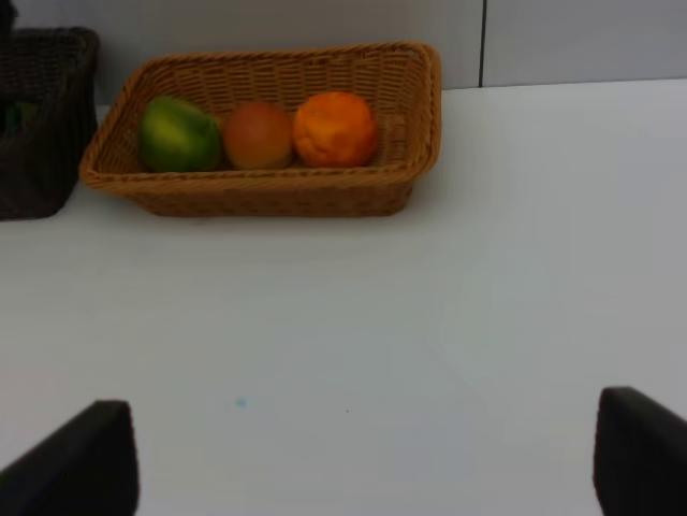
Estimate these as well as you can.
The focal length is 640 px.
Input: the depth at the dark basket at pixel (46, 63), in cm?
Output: 66.3 centimetres
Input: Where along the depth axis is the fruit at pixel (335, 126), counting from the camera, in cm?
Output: 53.8 centimetres
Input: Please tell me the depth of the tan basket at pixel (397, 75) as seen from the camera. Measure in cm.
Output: 62.9 centimetres
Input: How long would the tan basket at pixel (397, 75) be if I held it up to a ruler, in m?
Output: 0.295 metres
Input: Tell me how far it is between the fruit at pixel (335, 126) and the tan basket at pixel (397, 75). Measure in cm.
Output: 12.8 centimetres
